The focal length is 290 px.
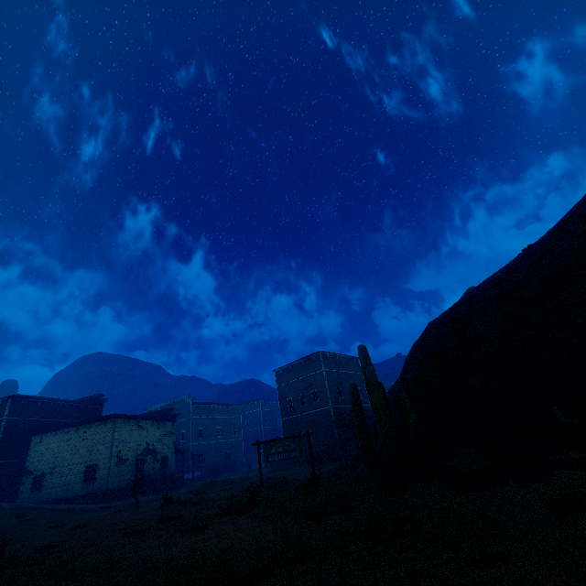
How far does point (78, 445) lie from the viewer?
2898 centimetres

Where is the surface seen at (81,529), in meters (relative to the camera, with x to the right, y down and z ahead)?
(-8.59, 9.59, 11.88)

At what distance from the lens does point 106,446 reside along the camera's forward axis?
2819 cm

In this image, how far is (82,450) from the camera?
93.9ft

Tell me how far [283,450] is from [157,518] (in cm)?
653

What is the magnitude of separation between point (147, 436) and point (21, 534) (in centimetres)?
2066

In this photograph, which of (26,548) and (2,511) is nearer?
(26,548)

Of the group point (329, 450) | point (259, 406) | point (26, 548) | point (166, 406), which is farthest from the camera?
point (259, 406)

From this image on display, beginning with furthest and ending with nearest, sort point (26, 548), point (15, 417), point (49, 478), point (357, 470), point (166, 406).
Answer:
point (166, 406)
point (15, 417)
point (49, 478)
point (357, 470)
point (26, 548)

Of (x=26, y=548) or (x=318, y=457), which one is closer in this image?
(x=26, y=548)

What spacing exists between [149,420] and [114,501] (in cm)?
828

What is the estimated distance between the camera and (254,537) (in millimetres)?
6234

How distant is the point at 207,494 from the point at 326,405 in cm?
1724

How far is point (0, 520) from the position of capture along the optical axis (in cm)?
1520

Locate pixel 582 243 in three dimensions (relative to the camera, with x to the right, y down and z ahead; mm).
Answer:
(10138, -1746, 10250)

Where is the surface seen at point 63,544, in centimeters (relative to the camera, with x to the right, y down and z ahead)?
(-730, 800, 932)

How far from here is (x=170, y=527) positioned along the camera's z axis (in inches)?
356

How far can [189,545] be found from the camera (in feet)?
21.4

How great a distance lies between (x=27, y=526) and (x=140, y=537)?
1162 cm

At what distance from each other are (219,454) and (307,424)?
1037 inches

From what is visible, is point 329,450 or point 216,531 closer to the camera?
point 216,531

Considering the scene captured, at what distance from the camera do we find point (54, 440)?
98.0 ft

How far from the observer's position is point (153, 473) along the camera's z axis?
32156 mm
